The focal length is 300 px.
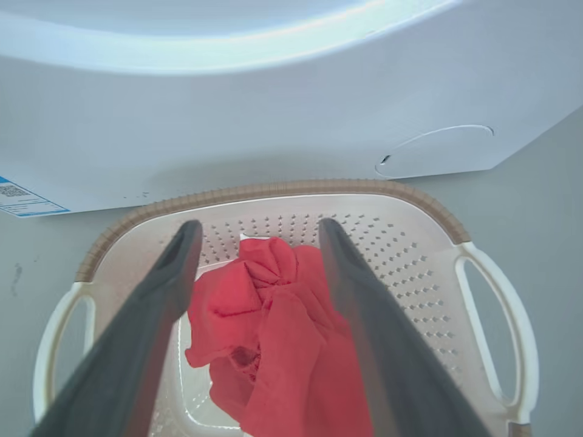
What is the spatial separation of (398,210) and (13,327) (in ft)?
1.51

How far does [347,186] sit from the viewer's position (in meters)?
0.24

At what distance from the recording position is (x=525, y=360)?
188 mm

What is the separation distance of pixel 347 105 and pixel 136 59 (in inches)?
5.73

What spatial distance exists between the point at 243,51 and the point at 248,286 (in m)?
0.19

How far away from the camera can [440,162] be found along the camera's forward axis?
33.6 centimetres

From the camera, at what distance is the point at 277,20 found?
170 mm

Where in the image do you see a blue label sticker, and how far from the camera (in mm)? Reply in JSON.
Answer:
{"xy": [0, 195], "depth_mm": 284}

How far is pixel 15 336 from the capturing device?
0.33m

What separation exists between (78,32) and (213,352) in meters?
0.26

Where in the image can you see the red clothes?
(275, 315)

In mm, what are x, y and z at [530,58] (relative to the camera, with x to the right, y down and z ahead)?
(158, -106, 200)

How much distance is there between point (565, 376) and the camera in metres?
0.34

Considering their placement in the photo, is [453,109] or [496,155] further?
[496,155]

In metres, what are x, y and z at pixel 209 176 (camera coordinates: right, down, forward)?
(-0.085, -0.044, 0.303)

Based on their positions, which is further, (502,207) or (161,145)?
(502,207)

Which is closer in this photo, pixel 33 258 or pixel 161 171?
pixel 161 171

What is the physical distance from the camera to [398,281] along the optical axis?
1.013 ft

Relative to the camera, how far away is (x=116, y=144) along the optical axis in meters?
0.23
